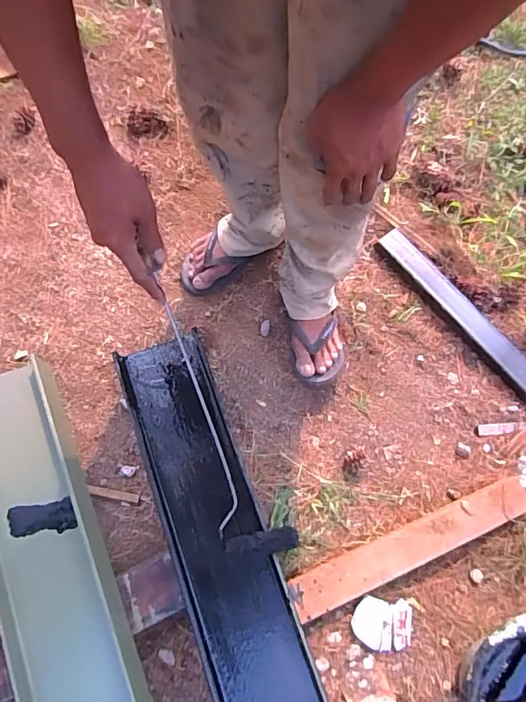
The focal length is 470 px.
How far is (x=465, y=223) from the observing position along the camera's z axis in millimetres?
1024

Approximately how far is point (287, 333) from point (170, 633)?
57.3cm

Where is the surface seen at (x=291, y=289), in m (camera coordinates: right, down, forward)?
(0.053, -0.114, 0.877)

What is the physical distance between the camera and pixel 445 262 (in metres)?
1.00

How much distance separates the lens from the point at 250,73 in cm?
63.5

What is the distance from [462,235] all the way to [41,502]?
963 mm

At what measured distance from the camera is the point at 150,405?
2.649 ft

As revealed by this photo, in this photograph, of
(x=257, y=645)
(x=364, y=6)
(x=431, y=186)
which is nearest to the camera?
(x=364, y=6)

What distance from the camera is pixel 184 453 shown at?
795 mm

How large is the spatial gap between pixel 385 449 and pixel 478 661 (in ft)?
1.15

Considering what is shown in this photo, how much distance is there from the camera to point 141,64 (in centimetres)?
115.9

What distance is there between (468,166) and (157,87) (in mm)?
750

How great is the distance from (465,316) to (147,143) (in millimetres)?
803

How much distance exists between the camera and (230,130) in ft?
2.39

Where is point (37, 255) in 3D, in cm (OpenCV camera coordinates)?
(-48.2, -20.4, 101.0)

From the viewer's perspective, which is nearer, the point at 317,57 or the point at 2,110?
the point at 317,57

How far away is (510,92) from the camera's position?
3.867 feet

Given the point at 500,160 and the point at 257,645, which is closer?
the point at 257,645

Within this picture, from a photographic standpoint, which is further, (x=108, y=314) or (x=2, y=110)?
(x=2, y=110)

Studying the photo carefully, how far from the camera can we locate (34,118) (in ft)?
3.60

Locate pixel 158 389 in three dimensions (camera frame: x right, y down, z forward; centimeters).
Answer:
(-18.1, 6.7, 82.0)

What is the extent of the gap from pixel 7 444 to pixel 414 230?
0.92 m

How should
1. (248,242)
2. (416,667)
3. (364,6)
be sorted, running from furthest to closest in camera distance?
(248,242) → (416,667) → (364,6)
